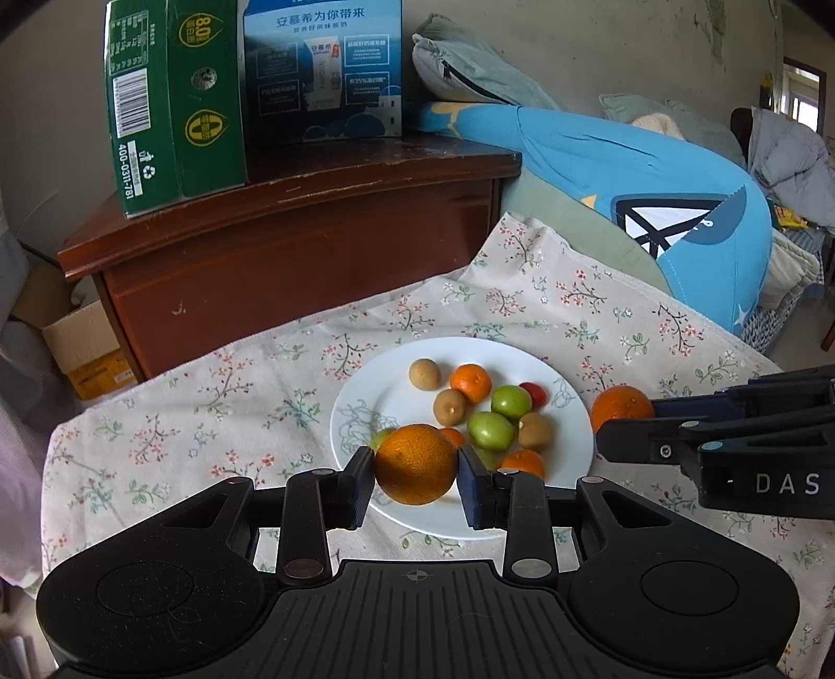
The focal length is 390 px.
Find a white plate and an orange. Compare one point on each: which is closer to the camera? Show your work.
White plate: at (378, 399), depth ≈ 32.2 cm
Orange: at (416, 463), depth ≈ 14.1 cm
Comparison: 14.1 < 32.2
Closer to the camera: orange
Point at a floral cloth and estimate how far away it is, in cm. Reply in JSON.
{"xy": [248, 409], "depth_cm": 31.5}
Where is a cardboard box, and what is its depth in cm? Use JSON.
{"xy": [323, 65], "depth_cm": 42.8}
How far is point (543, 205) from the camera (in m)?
0.412
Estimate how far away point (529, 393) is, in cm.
31.4
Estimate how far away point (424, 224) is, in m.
0.417
